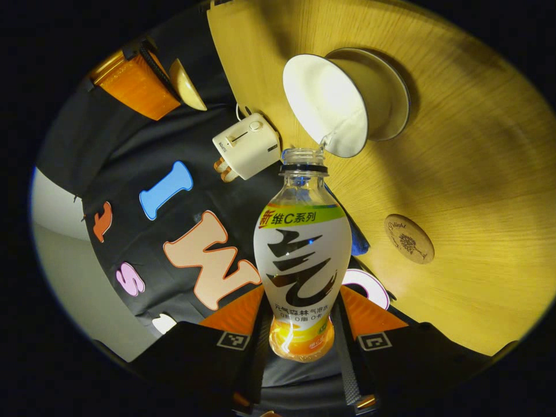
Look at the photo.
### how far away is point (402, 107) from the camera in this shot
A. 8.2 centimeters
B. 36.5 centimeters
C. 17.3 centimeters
A

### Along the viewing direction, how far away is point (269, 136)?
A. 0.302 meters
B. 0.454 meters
B

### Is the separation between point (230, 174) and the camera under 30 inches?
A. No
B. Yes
B

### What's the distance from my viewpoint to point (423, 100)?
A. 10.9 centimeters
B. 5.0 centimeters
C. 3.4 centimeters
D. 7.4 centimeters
D

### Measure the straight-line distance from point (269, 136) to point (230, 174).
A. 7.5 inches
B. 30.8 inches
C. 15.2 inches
A

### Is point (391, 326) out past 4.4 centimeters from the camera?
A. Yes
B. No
A

